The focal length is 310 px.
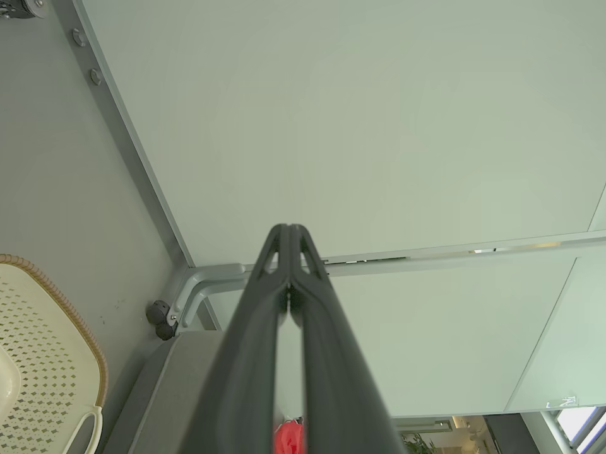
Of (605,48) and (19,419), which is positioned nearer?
(19,419)

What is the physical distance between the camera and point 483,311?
3.473 feet

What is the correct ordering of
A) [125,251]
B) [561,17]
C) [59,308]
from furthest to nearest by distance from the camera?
[125,251] → [561,17] → [59,308]

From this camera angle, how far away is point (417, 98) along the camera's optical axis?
66.2 centimetres

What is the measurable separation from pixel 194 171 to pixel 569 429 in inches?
187.40

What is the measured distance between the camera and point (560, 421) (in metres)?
3.594

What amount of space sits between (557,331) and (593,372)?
1.292 feet

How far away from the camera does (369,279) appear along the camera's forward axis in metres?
0.979

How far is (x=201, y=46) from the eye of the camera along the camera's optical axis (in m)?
0.599

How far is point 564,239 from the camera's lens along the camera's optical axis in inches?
34.73

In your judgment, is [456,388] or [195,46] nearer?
[195,46]

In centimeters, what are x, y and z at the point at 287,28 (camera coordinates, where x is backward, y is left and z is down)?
(-58.4, 2.9, -38.6)

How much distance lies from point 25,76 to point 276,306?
2.360 ft

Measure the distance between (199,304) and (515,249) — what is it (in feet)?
3.192

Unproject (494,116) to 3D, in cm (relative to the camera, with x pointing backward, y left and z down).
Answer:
(-68.1, -41.1, -23.8)

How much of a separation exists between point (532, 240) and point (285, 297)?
102.5 centimetres

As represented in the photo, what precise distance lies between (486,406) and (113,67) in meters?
1.858

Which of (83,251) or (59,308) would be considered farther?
(83,251)

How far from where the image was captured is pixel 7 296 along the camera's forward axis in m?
0.371

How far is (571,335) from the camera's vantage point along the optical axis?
1.141 meters

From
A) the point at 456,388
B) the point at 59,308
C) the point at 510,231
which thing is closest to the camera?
the point at 59,308

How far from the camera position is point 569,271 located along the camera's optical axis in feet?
3.135

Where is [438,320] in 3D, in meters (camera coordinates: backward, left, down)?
(-1.089, -0.457, 0.318)
